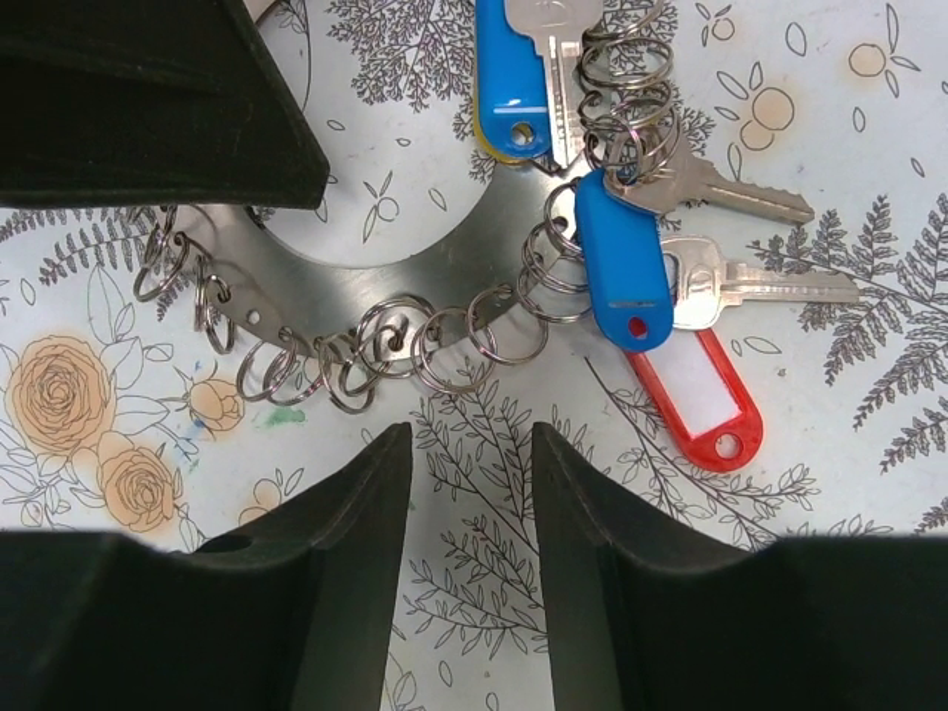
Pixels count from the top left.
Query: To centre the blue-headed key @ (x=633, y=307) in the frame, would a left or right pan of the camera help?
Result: Right.
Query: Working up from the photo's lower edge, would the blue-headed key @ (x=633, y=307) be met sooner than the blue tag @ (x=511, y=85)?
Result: Yes.
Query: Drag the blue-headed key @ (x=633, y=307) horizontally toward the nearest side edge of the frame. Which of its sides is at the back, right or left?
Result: Left.
